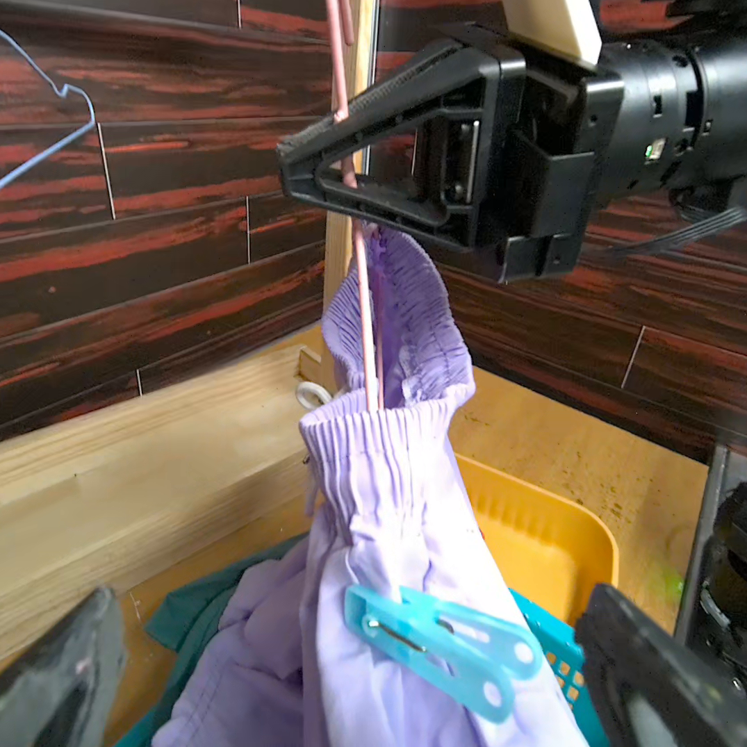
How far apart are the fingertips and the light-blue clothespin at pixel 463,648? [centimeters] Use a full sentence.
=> The Euclidean distance from the gripper fingertips to the light-blue clothespin at pixel 463,648 is 5 cm.
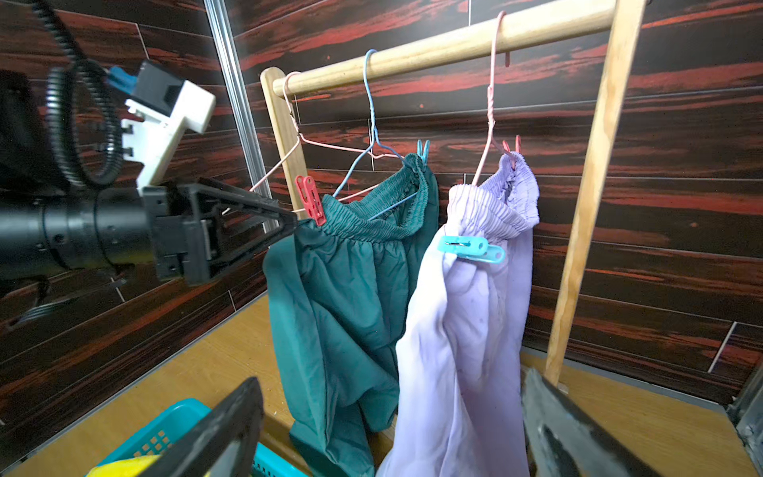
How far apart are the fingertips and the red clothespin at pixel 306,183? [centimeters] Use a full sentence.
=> The Euclidean distance from the gripper fingertips to the red clothespin at pixel 306,183 is 24 cm.
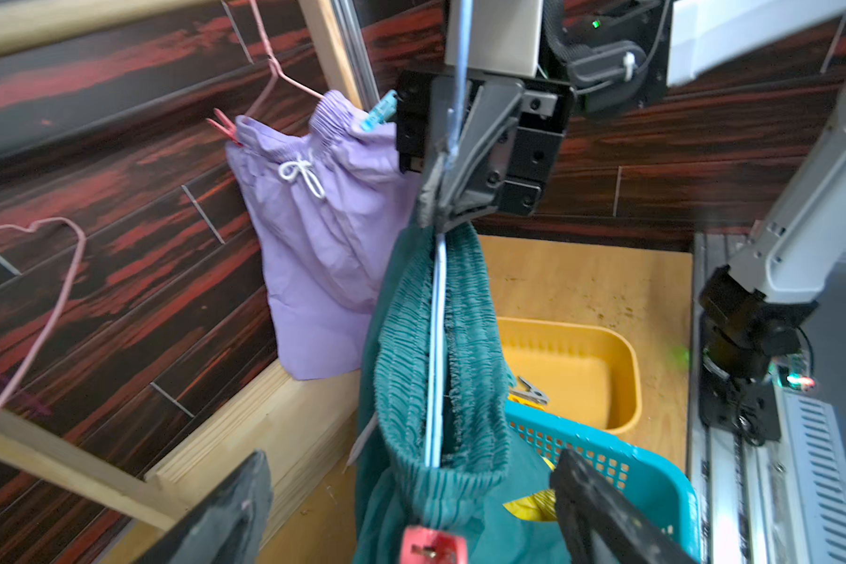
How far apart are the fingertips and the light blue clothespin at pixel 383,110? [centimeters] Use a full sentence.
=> The Euclidean distance from the gripper fingertips to the light blue clothespin at pixel 383,110 is 35 cm.
